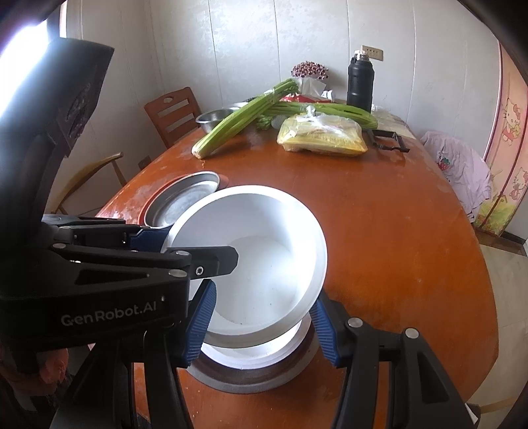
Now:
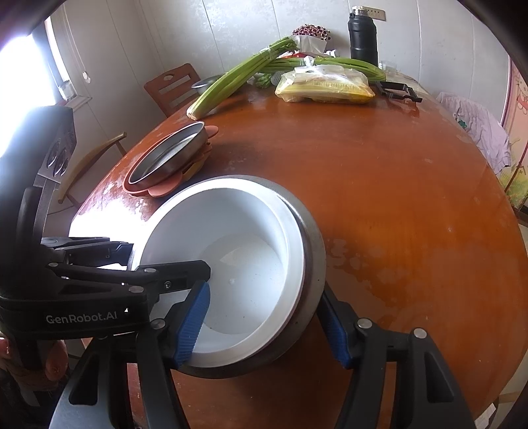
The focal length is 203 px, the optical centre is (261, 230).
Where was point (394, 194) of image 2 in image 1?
[375, 252]
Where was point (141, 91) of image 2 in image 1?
[140, 111]
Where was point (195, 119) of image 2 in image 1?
[200, 157]
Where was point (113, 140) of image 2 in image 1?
[109, 158]
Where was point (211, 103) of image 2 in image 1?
[216, 144]
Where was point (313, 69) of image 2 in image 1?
[314, 120]
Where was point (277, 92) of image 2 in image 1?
[279, 142]
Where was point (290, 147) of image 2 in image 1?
hidden
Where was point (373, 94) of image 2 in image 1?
[366, 148]
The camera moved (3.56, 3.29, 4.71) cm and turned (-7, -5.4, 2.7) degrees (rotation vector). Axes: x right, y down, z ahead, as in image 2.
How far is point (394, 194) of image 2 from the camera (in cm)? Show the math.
Match in image 1: (375, 252)
Lens distortion: too large to triangulate
Depth by eye ≈ 18.6 cm
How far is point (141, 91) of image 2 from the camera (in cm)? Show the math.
Match in image 1: (140, 111)
Lens distortion: too large to triangulate
Depth by eye ≈ 91.8 cm
